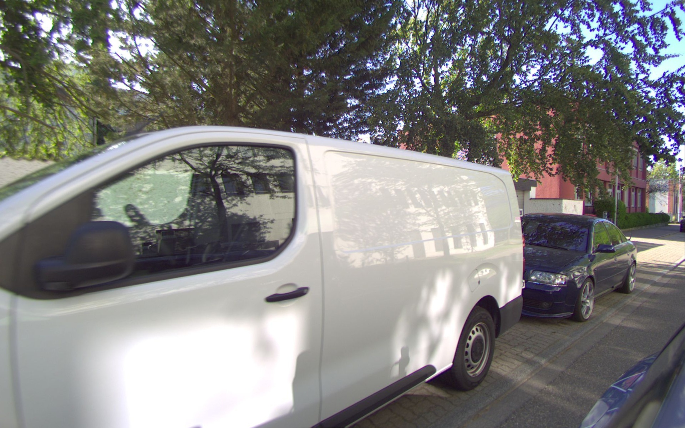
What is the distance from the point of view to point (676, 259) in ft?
36.2

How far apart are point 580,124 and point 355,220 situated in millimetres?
10327

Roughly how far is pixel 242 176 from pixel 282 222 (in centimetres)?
30

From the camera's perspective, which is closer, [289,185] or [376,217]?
[289,185]

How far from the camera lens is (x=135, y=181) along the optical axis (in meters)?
1.48

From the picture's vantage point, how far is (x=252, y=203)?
1660 mm

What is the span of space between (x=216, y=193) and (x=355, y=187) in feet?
2.23

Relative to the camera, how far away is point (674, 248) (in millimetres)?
13942

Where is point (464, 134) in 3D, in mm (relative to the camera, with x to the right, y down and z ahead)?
(2616, -1504, 7300)

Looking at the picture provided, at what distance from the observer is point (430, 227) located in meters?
2.49

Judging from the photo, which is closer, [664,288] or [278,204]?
[278,204]

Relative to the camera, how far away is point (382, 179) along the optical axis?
7.04 ft

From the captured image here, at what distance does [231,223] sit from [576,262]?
4992 millimetres

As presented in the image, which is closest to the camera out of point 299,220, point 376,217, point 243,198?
point 243,198

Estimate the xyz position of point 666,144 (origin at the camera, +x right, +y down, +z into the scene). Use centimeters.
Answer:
(658, -126, 710)

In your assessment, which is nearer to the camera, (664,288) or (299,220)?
(299,220)

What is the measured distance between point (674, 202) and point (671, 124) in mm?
62337

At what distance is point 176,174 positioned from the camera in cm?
145

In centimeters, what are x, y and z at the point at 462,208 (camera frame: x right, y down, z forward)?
(99, -1, 282)

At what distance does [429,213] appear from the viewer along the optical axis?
2512mm

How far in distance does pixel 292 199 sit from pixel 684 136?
9.12 metres

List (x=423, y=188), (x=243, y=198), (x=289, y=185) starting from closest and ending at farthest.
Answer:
(x=243, y=198), (x=289, y=185), (x=423, y=188)

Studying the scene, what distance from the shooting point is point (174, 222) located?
1.64m
